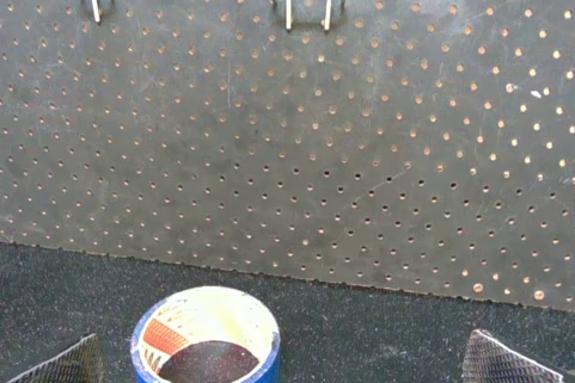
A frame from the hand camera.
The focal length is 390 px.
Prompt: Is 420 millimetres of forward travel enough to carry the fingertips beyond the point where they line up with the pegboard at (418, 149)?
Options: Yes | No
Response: Yes

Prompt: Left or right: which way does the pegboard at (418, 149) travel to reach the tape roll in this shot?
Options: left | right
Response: left

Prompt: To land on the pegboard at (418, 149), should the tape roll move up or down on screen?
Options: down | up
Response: up

